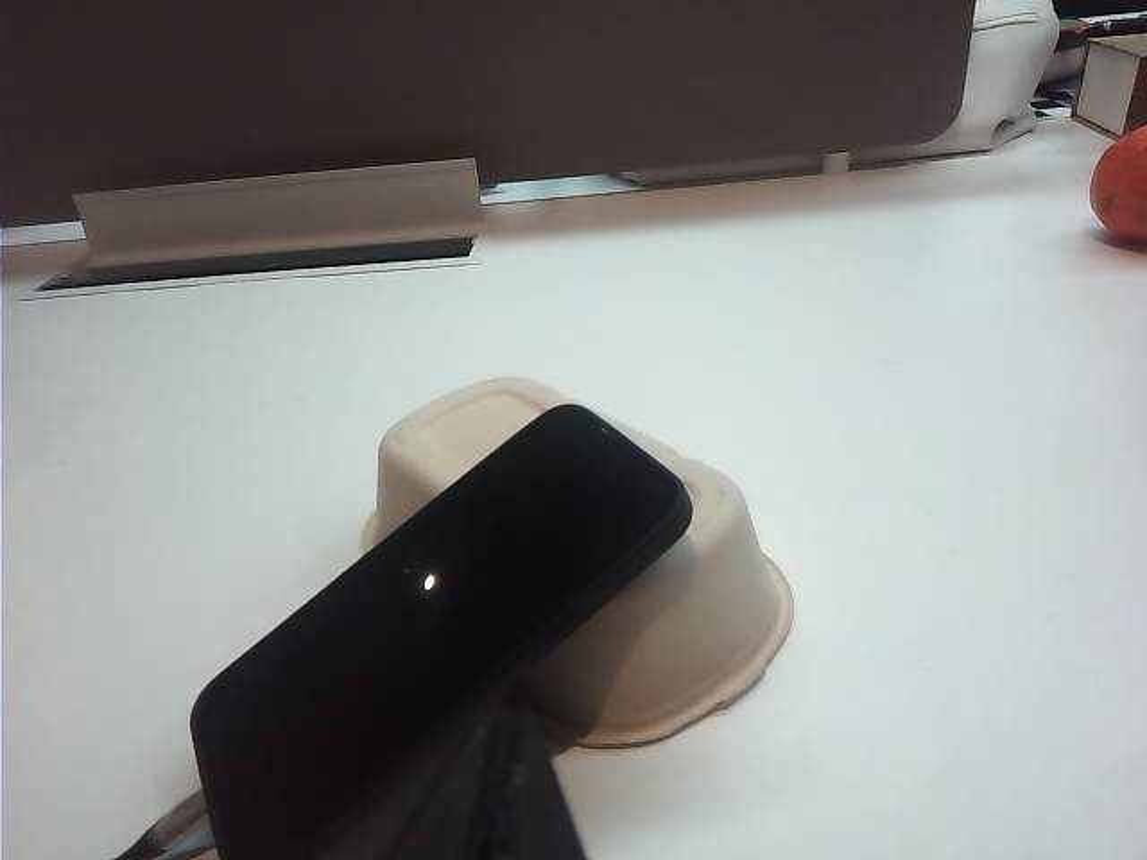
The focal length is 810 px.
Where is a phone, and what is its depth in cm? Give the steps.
Pixel: (309, 726)
Endpoints: (210, 815), (644, 454)
Size in pixels = sqrt((644 - 210)^2 + (815 - 454)^2) = 565 px
Physical size ≈ 16.1 cm
Distance = focal length * physical size / size in pixels = 810 * 16.1 / 565 = 23.1 cm
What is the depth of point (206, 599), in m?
0.335
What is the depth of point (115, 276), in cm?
69.7
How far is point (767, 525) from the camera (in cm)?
34.1
